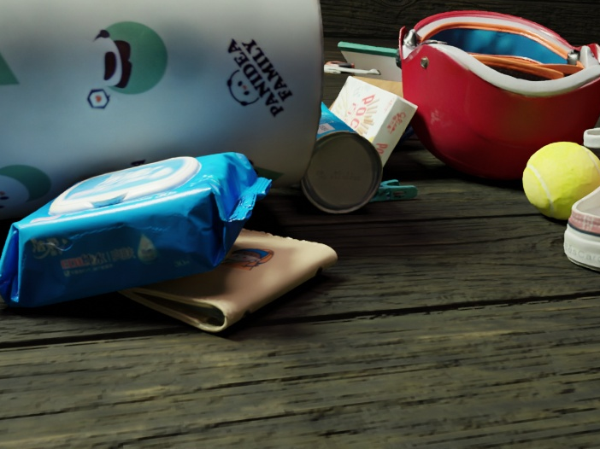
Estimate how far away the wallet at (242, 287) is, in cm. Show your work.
Endpoints: (120, 291), (337, 255)
True size: about 13.1 cm
Apparent size = sqrt((337 - 120)^2 + (291 - 255)^2) = 220 px
Focal length: about 780 px
Depth = focal length * true size / apparent size = 780 * 13.1 / 220 = 46.4 cm
